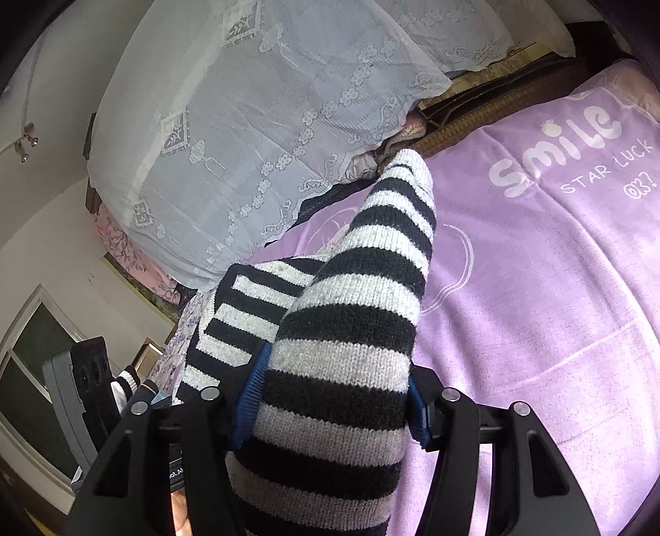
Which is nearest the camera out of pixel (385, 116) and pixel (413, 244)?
Pixel (413, 244).
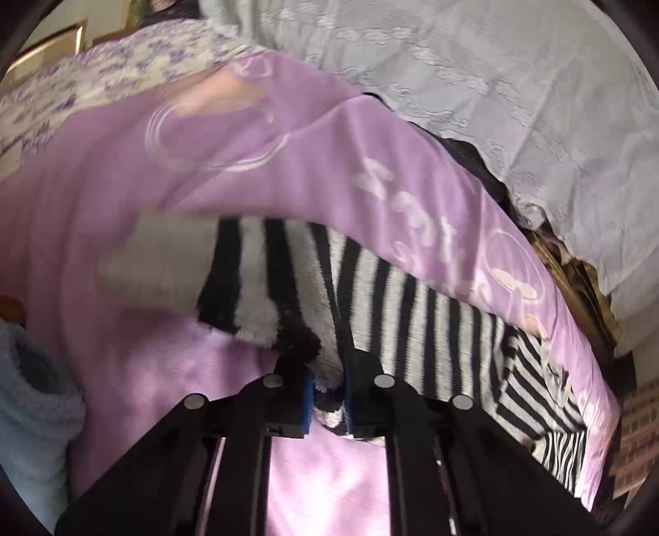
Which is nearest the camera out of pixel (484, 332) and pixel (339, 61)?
Pixel (484, 332).
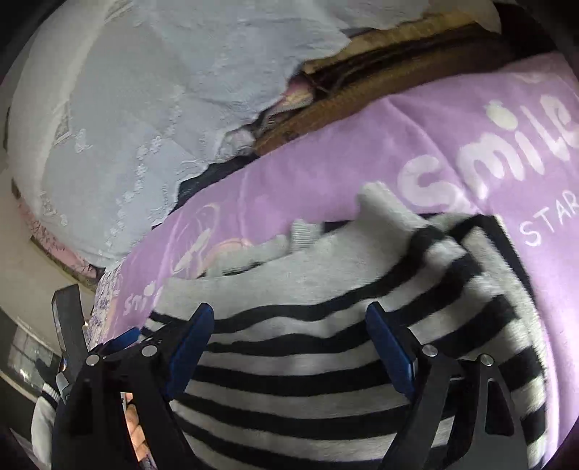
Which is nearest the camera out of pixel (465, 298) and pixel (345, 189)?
Pixel (465, 298).
